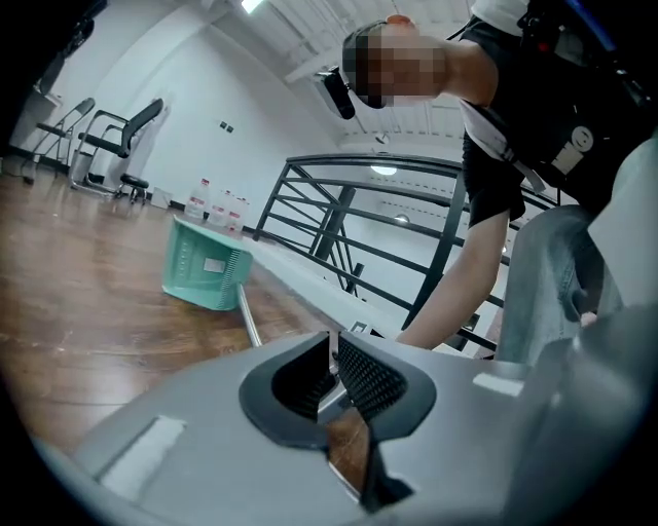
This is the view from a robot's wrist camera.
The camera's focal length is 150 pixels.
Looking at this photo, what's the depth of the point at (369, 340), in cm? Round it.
9
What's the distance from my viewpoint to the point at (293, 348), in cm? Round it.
8
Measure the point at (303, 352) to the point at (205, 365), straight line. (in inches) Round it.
2
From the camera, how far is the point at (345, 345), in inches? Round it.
4
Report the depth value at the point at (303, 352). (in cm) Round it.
8
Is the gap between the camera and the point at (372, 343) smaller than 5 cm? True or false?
False.
